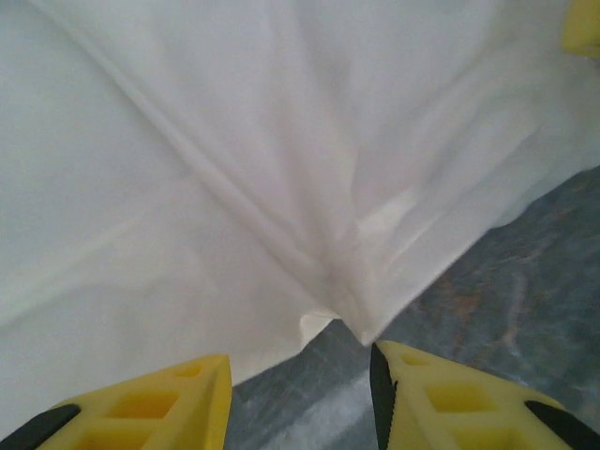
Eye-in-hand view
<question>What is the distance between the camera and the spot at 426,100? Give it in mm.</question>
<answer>174 millimeters</answer>
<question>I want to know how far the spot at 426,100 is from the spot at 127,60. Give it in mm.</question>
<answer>135 millimeters</answer>
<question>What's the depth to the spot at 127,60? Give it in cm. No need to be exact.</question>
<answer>16 centimeters</answer>
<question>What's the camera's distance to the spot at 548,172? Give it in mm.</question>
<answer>180 millimeters</answer>
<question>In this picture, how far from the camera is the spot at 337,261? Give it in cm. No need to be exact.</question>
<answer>16 centimeters</answer>
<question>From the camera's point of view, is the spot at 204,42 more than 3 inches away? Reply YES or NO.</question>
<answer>YES</answer>
